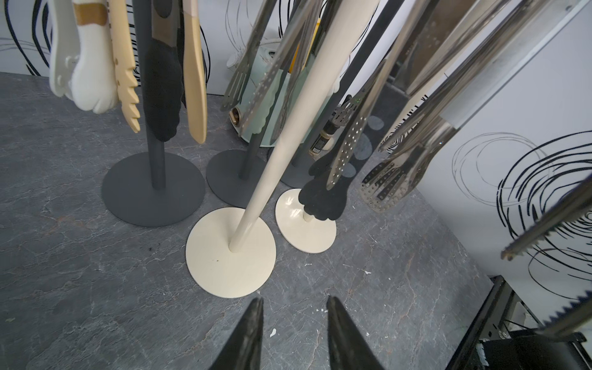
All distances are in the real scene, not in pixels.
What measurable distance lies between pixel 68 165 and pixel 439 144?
0.482 meters

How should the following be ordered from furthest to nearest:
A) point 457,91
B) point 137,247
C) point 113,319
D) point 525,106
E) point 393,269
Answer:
point 525,106
point 393,269
point 137,247
point 113,319
point 457,91

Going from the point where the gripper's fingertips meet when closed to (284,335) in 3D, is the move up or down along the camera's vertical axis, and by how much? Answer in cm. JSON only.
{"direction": "down", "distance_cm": 14.6}

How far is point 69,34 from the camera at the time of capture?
0.447 ft

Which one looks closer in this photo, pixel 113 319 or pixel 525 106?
pixel 113 319

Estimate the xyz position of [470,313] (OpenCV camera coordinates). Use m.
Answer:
(0.408, 0.273, 0.475)

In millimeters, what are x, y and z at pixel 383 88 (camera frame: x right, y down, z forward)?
(57, -60, 133)

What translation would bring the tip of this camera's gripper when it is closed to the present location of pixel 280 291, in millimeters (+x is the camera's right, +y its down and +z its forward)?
(-21, 104, 232)

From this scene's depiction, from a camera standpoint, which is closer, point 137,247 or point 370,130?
point 370,130

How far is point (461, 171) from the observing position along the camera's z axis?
65.4cm

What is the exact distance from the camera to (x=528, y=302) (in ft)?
1.884

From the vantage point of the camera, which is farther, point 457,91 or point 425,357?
point 425,357

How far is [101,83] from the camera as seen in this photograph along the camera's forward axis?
15.5 cm

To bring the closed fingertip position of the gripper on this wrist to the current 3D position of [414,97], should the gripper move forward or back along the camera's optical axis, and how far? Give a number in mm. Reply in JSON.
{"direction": "forward", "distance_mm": 42}

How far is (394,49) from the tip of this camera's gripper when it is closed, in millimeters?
145

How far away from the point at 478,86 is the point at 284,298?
1.095ft

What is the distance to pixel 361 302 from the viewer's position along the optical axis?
376mm

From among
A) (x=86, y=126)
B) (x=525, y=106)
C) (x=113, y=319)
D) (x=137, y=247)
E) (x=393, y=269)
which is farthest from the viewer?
(x=525, y=106)

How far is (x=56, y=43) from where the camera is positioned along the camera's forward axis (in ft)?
0.448

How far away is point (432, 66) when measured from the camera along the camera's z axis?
0.420 ft

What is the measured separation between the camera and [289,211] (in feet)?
1.377

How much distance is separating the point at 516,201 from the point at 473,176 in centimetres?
11.3

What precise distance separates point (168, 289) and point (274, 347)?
0.520ft

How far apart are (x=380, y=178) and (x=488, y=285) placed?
0.601 m

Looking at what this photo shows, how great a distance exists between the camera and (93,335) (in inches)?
8.66

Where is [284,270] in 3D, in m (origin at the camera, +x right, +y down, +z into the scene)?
(-0.017, 0.132, 0.349)

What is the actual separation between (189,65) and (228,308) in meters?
0.276
